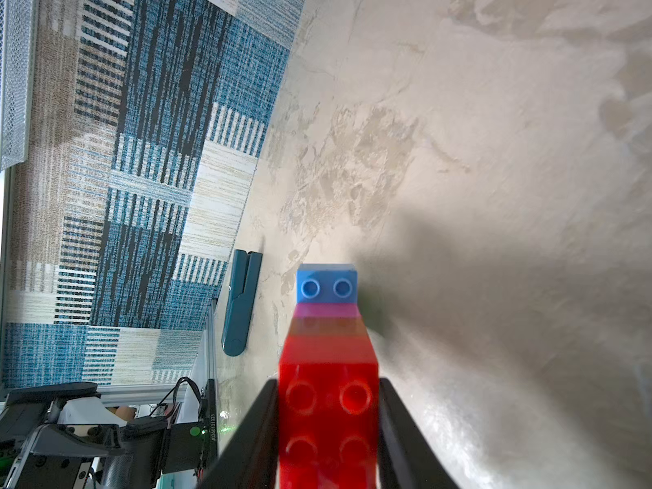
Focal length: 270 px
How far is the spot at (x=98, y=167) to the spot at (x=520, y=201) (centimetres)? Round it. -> 66
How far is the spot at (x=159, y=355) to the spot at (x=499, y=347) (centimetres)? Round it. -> 85
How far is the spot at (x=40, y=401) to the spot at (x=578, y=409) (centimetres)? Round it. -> 74
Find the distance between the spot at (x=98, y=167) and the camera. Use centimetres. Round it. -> 52
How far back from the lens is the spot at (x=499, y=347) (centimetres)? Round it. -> 11
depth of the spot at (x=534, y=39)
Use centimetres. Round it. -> 12
